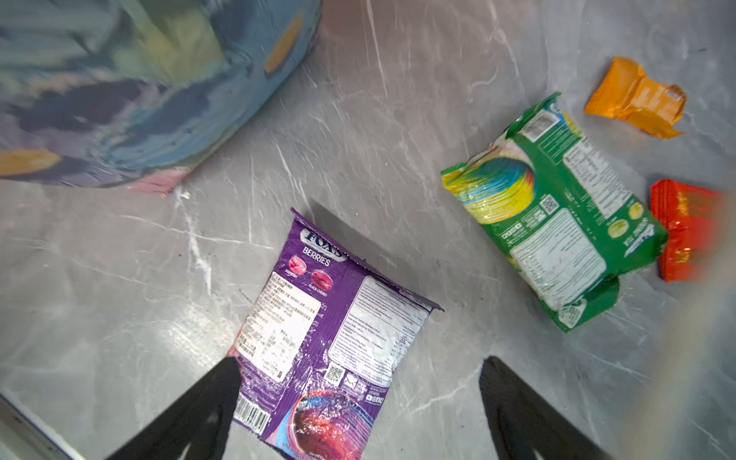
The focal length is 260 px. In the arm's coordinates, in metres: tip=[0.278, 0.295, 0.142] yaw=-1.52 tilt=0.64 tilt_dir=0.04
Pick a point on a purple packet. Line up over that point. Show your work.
Purple packet: pixel (338, 330)
Where the gripper would land: (355, 320)
Offset right in the picture ≈ -0.012 m
Offset up in the picture ≈ -0.006 m
Picture right, in the arm's axes = (cos(yaw), sin(yaw)) = (cos(-1.52), sin(-1.52)) = (0.051, -0.999)
Picture up, in the arm's axes = (-sin(yaw), cos(yaw)) = (0.999, 0.051)
Move = offset right × picture right + offset up × picture up = -0.012 × (0.051, -0.999) + (-0.006) × (0.999, 0.051) = (-0.007, 0.012) m
Target = tip + move = (0.278, 0.295) + (-0.007, 0.012) = (0.271, 0.307) m
Distance to move = √((-0.007)² + 0.012²) = 0.014 m
Already lined up (within 0.02 m)? 0.014 < 0.02, so yes
